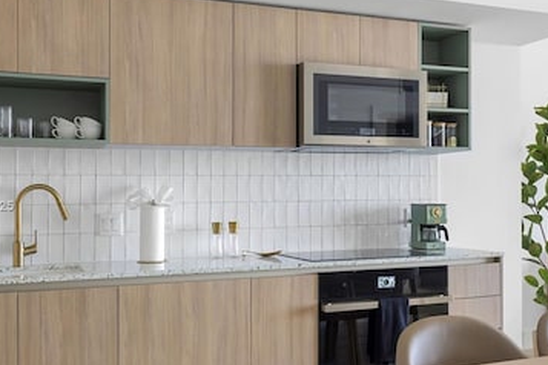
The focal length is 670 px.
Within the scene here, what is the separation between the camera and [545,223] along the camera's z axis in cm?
508

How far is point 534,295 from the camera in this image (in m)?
4.99

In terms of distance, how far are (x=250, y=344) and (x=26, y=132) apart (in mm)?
1448

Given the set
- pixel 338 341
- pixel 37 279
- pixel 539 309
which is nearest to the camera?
pixel 37 279

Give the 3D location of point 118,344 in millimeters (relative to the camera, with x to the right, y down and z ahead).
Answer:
(-669, 702, 2907)

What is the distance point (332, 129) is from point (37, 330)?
67.6 inches

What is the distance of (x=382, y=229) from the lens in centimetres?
411

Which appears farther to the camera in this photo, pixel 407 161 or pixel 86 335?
pixel 407 161

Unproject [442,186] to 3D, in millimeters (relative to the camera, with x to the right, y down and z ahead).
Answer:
(1127, 26, 4410)

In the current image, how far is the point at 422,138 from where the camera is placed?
372 centimetres

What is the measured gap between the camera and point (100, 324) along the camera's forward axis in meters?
2.89

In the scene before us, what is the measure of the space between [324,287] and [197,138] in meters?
0.97

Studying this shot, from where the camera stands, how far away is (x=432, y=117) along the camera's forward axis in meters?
4.04

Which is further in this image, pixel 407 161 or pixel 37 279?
pixel 407 161

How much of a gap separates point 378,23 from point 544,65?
84.5 inches

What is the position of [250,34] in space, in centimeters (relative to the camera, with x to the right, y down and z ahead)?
(-12, -75, 346)

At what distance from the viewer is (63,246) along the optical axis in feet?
11.3

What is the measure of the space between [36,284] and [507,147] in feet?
10.7

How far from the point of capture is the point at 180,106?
3.31m

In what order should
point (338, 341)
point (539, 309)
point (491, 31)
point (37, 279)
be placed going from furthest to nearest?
1. point (539, 309)
2. point (491, 31)
3. point (338, 341)
4. point (37, 279)

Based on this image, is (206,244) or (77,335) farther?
(206,244)

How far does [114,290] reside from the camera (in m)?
2.91

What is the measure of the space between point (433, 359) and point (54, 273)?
173 cm
